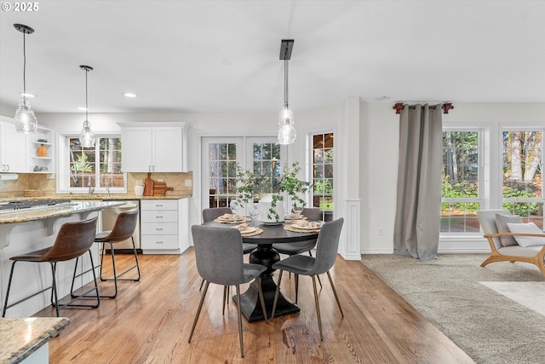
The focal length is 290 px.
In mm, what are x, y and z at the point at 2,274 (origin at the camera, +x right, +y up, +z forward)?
(-2129, -727, 2264)

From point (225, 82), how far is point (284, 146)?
1.89m

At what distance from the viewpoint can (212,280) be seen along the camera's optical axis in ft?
6.95

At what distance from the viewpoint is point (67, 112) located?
5.09 meters

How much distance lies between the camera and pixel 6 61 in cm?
298

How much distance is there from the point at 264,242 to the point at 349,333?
1.01 metres

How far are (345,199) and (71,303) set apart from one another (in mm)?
3579

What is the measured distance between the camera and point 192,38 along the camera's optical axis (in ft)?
8.30

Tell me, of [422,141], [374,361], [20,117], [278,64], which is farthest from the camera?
[422,141]

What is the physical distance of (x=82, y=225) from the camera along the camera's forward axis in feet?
7.83

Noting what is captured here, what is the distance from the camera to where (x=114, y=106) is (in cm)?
472

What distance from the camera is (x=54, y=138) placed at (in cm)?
514

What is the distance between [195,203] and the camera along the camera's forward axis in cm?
518

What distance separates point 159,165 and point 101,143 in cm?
136

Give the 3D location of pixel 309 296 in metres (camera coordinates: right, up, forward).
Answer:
(0.39, -1.19, 2.99)

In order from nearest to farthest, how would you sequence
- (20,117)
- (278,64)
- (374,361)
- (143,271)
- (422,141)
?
(374,361)
(20,117)
(278,64)
(143,271)
(422,141)

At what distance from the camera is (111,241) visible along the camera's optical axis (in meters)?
3.08

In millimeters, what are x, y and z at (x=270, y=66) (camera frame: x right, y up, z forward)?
(-23, 1261, 3143)

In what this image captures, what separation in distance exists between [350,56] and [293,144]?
236cm

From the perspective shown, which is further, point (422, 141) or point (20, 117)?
point (422, 141)

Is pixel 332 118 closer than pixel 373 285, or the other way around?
pixel 373 285

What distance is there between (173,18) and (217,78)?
1304 mm

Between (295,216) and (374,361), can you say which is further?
(295,216)
